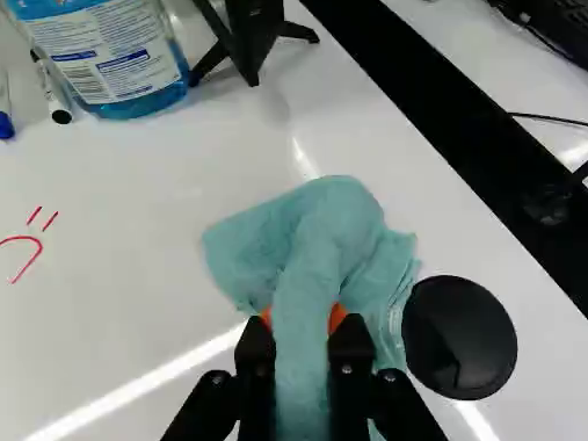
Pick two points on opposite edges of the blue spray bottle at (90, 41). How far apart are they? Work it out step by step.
Actual size ≈ 10.0 cm
Edge pixels: (48, 59), (162, 13)
Size in pixels = sqrt((162 - 48)^2 + (59 - 13)^2) = 123 px
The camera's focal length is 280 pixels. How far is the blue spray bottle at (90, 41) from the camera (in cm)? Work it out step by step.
Distance = focal length * actual size / size in pixels = 280 * 10.0 / 123 = 22.8 cm
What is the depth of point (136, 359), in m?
0.205
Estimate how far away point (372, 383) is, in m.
0.123
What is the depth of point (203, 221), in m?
0.243
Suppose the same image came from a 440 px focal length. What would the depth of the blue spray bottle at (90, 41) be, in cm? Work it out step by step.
Distance = focal length * actual size / size in pixels = 440 * 10.0 / 123 = 35.8 cm
